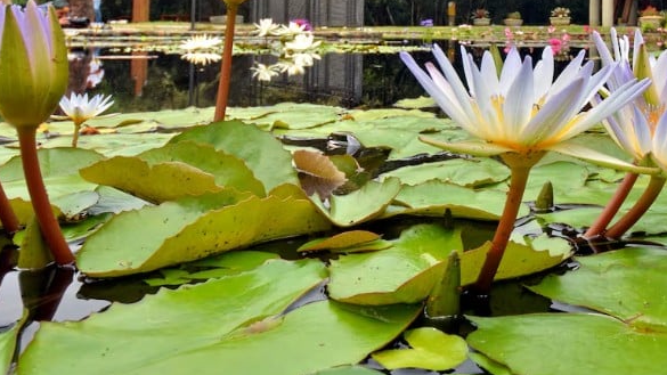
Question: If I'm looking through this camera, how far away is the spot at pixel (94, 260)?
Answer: 54.6cm

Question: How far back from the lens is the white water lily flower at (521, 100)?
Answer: 52.9cm

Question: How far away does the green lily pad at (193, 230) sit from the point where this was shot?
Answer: 54.8cm

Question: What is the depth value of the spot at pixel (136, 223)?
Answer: 55.2cm

